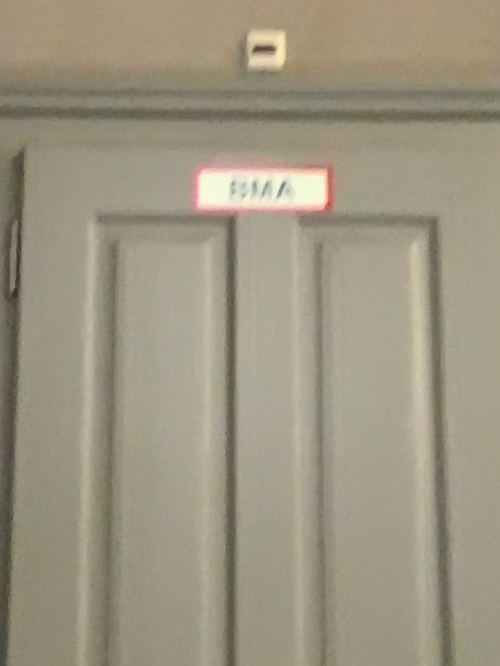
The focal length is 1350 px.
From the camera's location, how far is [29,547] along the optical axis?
266 centimetres

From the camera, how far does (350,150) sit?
2.95 meters

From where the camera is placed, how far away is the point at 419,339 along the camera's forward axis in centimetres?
286

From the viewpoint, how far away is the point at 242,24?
3130mm

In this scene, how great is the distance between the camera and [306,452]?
2764 millimetres

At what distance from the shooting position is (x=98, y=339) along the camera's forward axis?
2.78 metres

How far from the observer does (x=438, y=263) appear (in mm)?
2909

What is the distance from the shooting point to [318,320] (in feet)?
9.32

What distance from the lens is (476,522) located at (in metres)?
2.77

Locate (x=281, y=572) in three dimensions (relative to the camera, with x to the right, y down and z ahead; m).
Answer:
(0.06, 0.48, 2.69)
